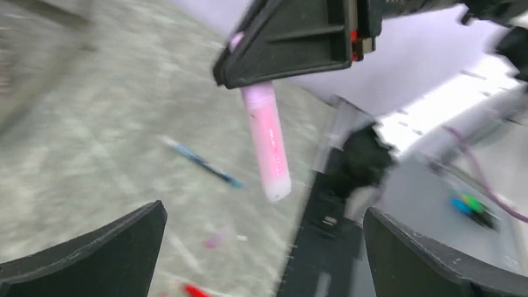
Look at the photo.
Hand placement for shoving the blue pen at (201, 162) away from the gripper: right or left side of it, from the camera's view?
Right.
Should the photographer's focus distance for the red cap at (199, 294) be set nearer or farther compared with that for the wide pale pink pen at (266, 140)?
Farther.
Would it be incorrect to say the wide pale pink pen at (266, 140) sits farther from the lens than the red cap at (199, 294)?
Yes.
